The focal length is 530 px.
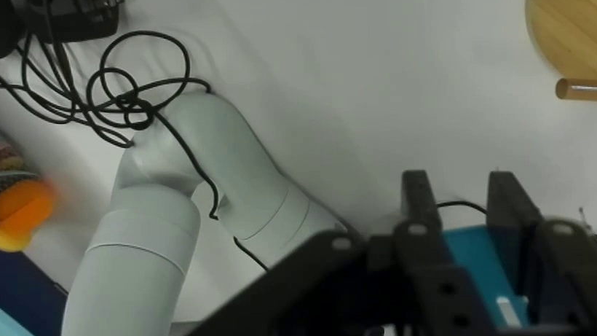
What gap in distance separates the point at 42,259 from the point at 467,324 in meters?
0.783

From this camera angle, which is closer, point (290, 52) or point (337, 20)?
point (337, 20)

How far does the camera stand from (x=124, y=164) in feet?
1.546

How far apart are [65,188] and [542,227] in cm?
61.0

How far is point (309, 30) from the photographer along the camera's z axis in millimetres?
413

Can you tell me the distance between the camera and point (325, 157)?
0.502 meters

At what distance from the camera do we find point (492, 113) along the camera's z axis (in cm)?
42.0

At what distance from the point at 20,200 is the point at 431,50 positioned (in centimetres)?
47.4

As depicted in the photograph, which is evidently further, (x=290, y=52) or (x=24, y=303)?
(x=24, y=303)

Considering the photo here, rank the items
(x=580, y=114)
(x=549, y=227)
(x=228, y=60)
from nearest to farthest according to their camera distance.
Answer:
(x=549, y=227) < (x=580, y=114) < (x=228, y=60)

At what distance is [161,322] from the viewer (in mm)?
377

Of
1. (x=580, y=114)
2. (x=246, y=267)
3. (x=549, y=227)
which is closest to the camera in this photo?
(x=549, y=227)

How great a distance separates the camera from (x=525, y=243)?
0.131 metres

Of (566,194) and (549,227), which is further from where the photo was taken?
(566,194)

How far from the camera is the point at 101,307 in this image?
362 millimetres

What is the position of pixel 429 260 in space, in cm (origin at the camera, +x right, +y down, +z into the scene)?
(2.8, 2.0, 11.3)

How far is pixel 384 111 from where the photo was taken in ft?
1.469

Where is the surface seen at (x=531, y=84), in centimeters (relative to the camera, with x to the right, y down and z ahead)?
(17.9, -6.4, 39.3)

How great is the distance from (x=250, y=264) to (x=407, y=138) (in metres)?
0.290

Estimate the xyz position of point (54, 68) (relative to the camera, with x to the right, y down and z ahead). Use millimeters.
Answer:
(-215, -89, 497)

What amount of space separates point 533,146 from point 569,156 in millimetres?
32

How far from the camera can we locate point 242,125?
1.592ft

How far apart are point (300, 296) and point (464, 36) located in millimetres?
326
